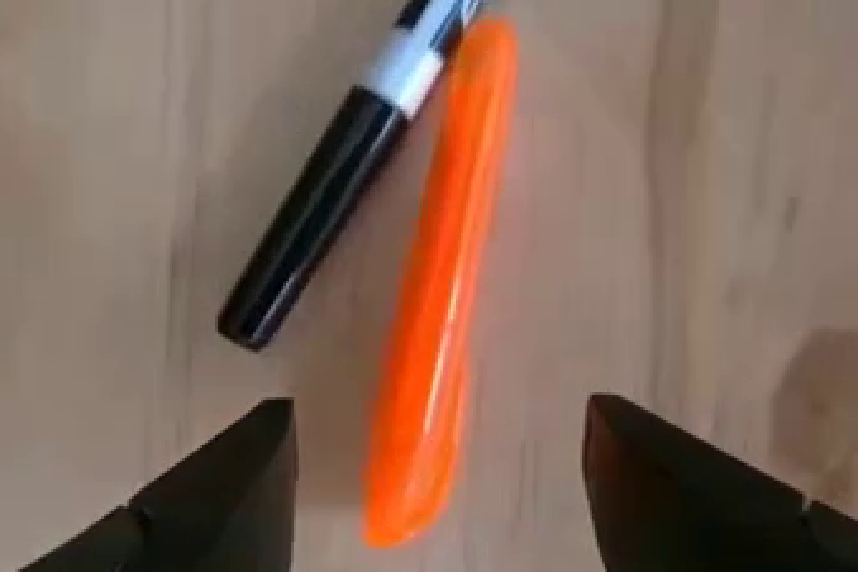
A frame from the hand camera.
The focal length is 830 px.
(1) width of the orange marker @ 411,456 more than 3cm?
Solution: no
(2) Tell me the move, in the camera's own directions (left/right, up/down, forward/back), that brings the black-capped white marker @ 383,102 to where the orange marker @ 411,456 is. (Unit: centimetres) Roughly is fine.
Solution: right by 0cm / down by 6cm / forward by 0cm
